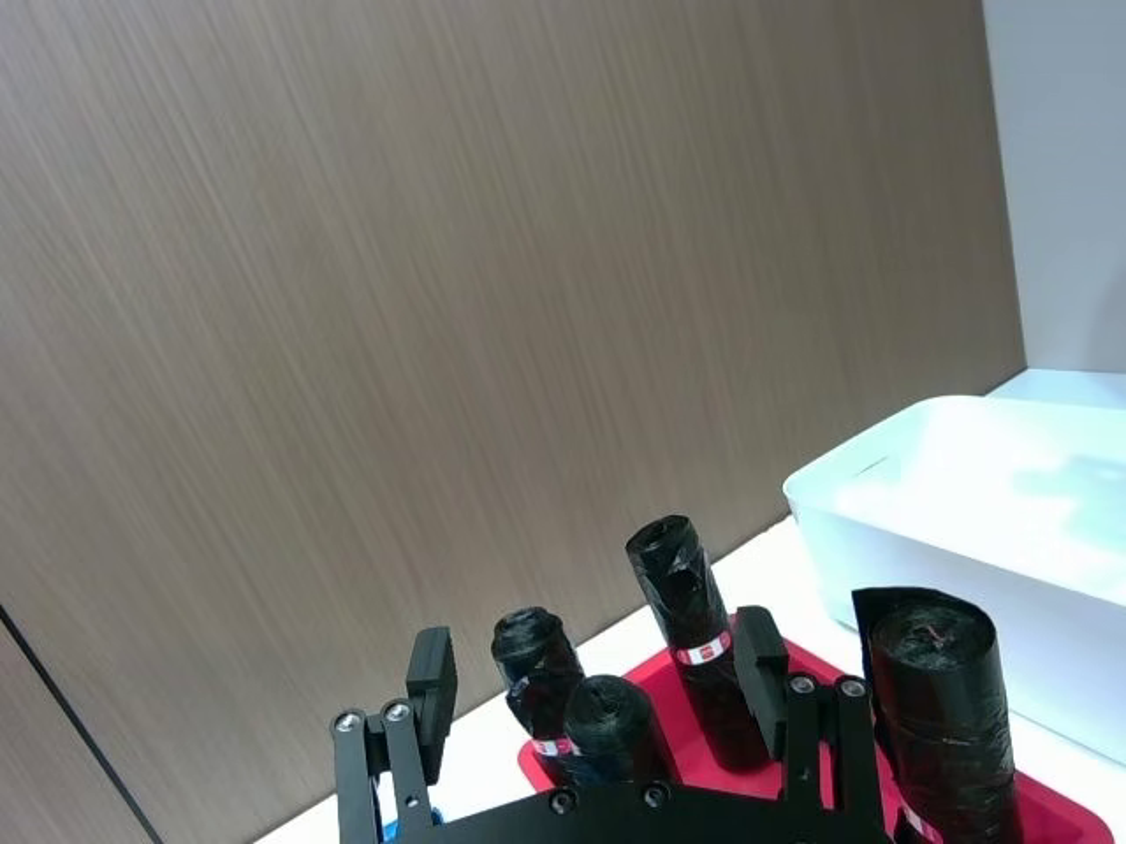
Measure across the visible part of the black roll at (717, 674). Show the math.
Physical size ≈ 16.2 cm
Edges: (653, 523), (757, 766)
Size in the image = √((757 − 653)² + (766 − 523)²) = 264 px
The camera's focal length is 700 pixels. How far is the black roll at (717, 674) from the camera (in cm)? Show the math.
Depth = focal length × physical size ÷ size in the image = 700 × 16.2 ÷ 264 = 43.0 cm
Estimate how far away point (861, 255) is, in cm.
69.7
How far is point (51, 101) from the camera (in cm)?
40.9
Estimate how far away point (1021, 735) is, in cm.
39.7
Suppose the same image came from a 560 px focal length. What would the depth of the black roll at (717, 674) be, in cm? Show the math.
Depth = focal length × physical size ÷ size in the image = 560 × 16.2 ÷ 264 = 34.4 cm
